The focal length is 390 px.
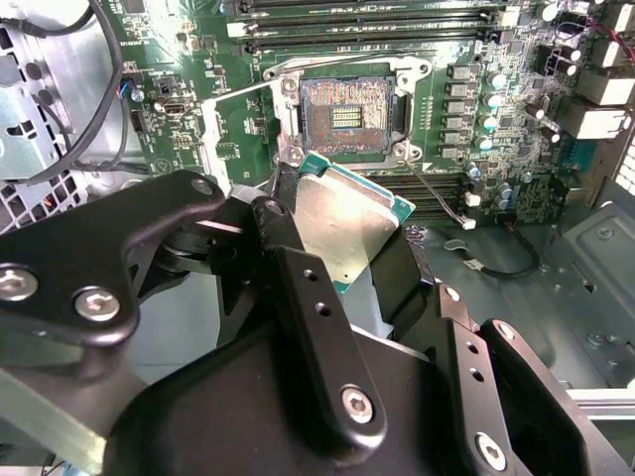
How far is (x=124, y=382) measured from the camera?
0.064 m

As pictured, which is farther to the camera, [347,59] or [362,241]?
[347,59]

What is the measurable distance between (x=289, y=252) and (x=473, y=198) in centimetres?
21.4

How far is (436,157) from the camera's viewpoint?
10.74 inches

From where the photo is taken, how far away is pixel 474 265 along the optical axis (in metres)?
0.273

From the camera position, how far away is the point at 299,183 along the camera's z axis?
0.459ft

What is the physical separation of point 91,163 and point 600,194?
35.8cm

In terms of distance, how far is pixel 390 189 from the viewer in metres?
0.287

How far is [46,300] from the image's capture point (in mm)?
60

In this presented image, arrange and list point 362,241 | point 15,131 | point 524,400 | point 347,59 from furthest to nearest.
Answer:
point 347,59
point 15,131
point 362,241
point 524,400

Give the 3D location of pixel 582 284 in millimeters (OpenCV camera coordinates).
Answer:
(158, 29, 230)

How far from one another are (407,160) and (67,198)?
24.8 cm

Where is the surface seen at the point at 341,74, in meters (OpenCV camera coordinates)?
(0.016, -0.099, 0.241)

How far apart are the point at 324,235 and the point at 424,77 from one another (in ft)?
0.485

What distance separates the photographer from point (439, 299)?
11.2 cm

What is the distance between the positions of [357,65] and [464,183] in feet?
0.355

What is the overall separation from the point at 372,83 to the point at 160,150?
0.151m

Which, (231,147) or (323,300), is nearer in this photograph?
(323,300)

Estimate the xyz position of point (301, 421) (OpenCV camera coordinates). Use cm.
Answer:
(-0.2, 3.1, 6.4)

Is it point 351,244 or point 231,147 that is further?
point 231,147

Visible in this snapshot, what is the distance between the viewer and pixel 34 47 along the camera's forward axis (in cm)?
24.5

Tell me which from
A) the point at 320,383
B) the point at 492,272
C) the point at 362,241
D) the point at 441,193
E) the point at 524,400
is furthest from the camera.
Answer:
the point at 441,193

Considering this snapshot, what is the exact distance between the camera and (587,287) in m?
0.227
